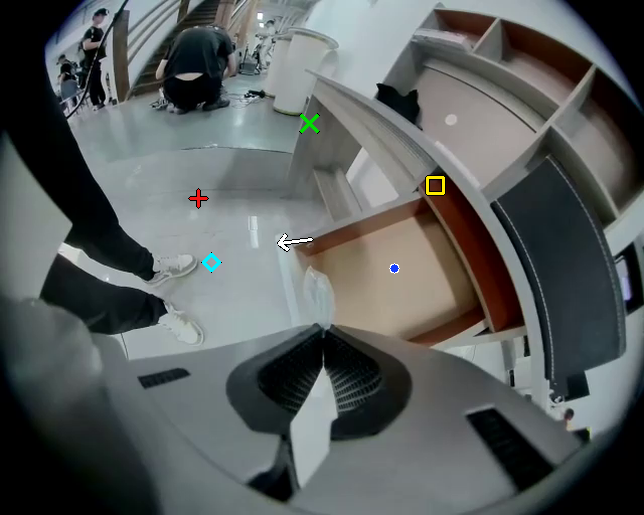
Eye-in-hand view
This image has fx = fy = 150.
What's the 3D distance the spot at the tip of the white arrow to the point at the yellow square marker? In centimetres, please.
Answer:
around 22 cm
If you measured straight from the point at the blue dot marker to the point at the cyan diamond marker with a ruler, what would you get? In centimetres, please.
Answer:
around 74 cm
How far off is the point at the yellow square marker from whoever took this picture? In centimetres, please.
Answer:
around 16 cm
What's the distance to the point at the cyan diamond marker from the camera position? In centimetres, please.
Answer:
around 60 cm
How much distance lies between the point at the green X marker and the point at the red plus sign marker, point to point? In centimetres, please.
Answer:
around 74 cm
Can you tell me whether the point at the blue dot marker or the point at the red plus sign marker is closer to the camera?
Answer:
the point at the blue dot marker
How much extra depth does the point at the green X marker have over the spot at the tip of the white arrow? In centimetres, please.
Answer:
around 36 cm
